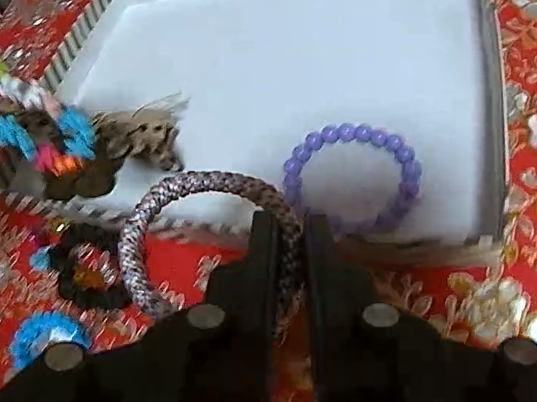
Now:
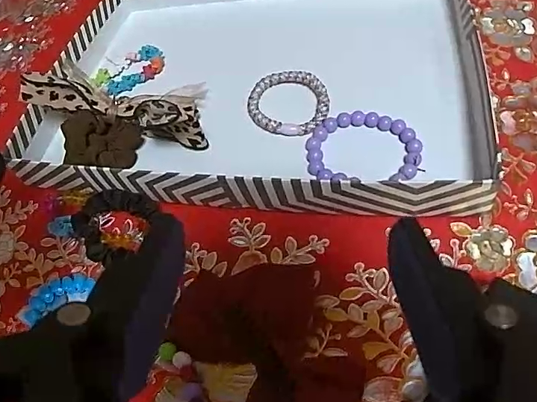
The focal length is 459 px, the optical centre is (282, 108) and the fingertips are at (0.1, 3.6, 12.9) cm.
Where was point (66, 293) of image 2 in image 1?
[47, 330]
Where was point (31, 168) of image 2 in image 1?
[14, 197]
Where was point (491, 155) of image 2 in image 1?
[501, 194]
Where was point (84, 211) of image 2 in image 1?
[61, 244]
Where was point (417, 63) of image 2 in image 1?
[429, 47]
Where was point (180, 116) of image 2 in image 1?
[150, 137]
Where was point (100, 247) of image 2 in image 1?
[71, 285]
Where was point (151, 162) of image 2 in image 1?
[126, 189]
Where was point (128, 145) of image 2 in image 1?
[102, 171]
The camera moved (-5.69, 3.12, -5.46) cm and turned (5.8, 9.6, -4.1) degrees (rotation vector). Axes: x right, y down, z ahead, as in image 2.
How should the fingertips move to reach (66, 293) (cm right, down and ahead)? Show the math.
In image 1: (47, 330)
Lens distortion: too large to triangulate
Depth by eye: about 24.6 cm
Right of the camera: about -13.5 cm
Down from the camera: about 11.6 cm
From the fingertips = (right, down, depth) - fingertips = (-13.5, 11.6, 24.6) - (0.1, 3.6, 12.9) = (-13.6, 8.0, 11.7) cm
Between the fingers? no
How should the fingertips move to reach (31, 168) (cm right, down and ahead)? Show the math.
In image 1: (14, 197)
Lens distortion: too large to triangulate
Depth by eye: about 28.6 cm
Right of the camera: about -17.6 cm
Down from the camera: about 4.2 cm
From the fingertips = (right, down, depth) - fingertips = (-17.6, 4.2, 28.6) - (0.1, 3.6, 12.9) = (-17.7, 0.6, 15.7) cm
Between the fingers? no
